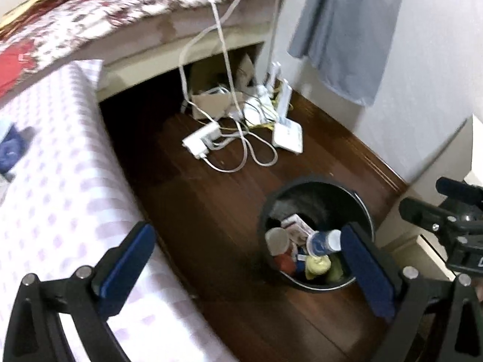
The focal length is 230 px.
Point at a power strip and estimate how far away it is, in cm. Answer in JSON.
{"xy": [201, 141], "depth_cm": 75.2}
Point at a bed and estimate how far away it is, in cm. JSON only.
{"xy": [139, 3], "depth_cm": 42.4}
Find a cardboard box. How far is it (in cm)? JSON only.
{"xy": [210, 100], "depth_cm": 81.9}
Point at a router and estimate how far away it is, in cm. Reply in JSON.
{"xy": [289, 136], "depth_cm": 81.4}
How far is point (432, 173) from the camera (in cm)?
51.5
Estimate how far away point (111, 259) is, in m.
0.073
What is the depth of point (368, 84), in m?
0.484
